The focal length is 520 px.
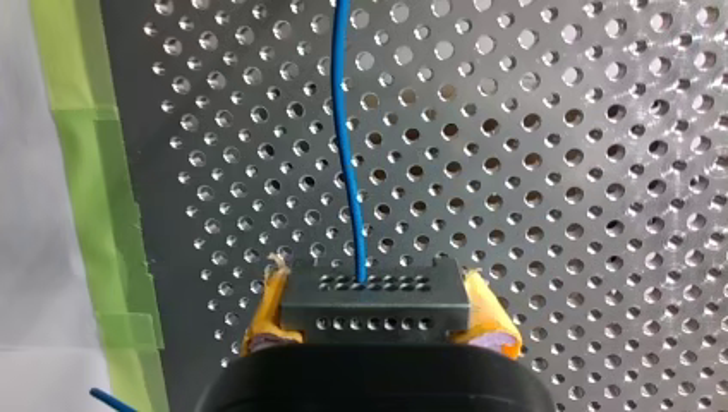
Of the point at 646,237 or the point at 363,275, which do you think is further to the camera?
the point at 646,237

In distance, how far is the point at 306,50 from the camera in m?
0.268

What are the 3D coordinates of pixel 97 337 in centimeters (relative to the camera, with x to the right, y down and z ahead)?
(-17.4, 7.5, 33.5)

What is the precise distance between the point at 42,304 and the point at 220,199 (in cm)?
14.9

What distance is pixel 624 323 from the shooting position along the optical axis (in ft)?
0.946

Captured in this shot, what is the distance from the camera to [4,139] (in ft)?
1.002

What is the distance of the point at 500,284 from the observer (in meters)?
0.290

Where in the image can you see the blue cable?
[347, 172]

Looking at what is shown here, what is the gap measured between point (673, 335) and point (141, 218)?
12.19 inches

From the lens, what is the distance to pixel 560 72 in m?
0.254

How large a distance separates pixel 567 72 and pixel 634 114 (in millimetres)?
38

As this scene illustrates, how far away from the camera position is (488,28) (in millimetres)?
252

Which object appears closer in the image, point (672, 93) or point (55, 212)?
point (672, 93)

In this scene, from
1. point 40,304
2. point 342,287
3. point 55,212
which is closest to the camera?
point 342,287

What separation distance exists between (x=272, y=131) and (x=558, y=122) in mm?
149

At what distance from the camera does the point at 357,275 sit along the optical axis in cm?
11.9

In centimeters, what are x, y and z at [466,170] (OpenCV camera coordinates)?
(5.3, -2.6, 27.3)

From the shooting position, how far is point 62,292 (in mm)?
330

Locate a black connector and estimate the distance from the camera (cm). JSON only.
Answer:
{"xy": [378, 323], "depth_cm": 11.2}
